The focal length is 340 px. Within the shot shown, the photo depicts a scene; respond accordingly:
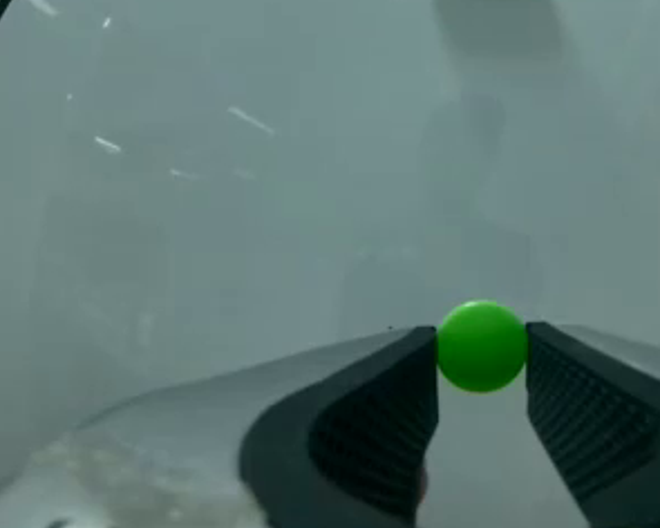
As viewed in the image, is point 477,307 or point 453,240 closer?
point 477,307

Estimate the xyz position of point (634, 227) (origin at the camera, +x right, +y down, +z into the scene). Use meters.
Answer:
(0.232, -0.013, 0.195)

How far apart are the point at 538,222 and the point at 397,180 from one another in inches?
4.13

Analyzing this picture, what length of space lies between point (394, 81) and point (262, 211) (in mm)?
127

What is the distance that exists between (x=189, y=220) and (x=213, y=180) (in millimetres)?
30

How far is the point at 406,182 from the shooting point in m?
0.215

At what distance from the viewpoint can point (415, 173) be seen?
0.214 metres

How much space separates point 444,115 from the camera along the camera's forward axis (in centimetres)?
21.1

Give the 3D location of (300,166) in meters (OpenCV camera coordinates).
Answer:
(-0.021, -0.061, 0.222)

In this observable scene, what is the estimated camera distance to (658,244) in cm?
19.2

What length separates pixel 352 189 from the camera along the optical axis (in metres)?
0.218

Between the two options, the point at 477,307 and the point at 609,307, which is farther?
the point at 609,307

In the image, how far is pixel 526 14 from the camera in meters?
0.201

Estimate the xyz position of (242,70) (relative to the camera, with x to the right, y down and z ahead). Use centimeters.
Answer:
(-7.1, -13.1, 22.6)

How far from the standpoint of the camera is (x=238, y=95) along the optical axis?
0.227 metres

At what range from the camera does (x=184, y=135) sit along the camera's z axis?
0.230 metres

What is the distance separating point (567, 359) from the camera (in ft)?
0.249

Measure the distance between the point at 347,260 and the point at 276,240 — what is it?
0.046 metres

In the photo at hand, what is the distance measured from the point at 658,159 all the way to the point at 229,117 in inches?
13.97

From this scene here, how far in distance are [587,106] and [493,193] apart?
0.403 feet

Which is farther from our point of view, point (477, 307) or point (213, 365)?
point (213, 365)
